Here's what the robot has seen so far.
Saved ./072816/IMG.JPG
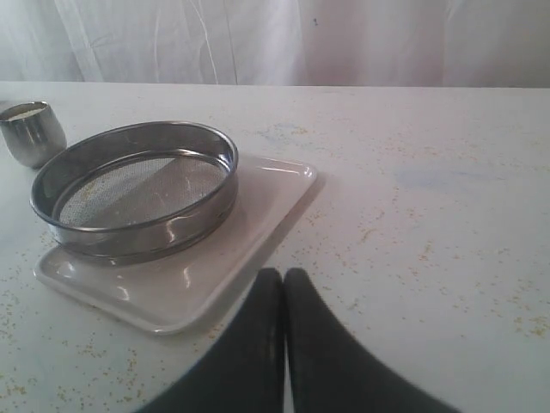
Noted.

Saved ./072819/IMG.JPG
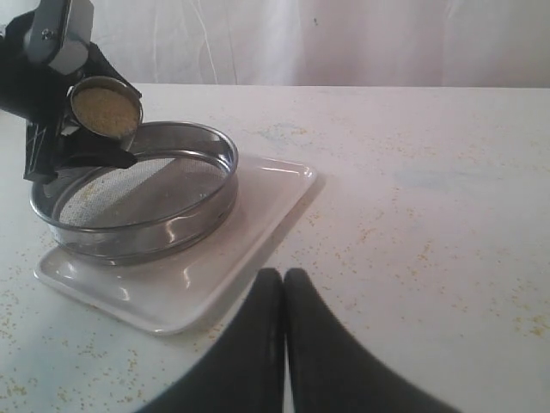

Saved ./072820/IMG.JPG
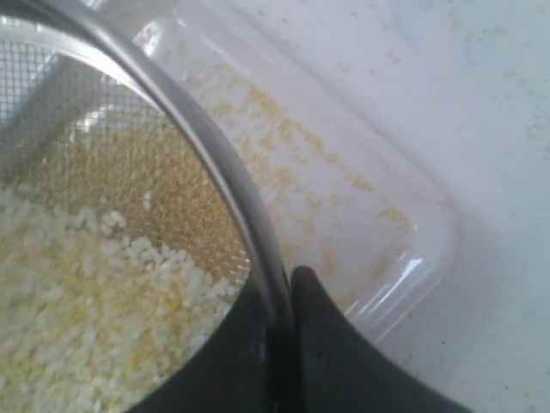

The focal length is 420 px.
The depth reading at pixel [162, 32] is 0.183 metres.
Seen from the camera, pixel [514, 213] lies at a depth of 0.180 metres.
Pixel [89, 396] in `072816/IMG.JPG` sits 0.288 metres from the camera.
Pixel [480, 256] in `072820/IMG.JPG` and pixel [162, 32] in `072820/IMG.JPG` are 0.167 metres apart.
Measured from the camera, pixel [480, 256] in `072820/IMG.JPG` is 0.183 metres away.
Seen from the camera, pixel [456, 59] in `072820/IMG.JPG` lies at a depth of 0.176 metres.
